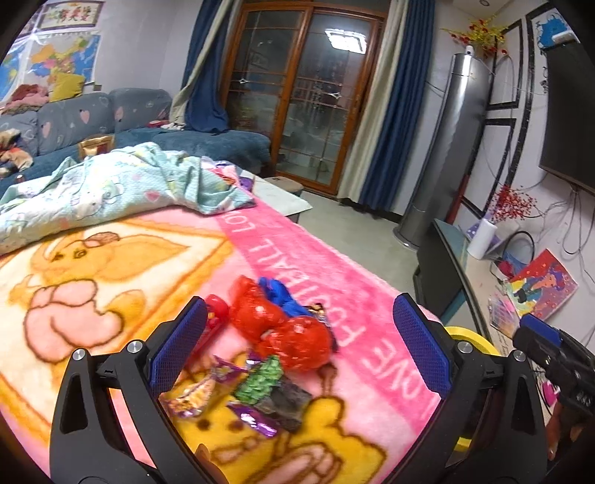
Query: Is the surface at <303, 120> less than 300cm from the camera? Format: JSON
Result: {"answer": true}
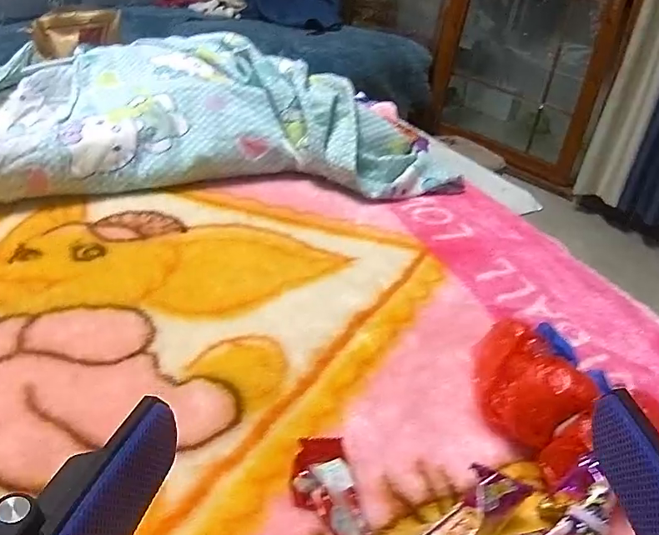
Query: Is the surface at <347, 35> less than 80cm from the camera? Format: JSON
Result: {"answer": false}
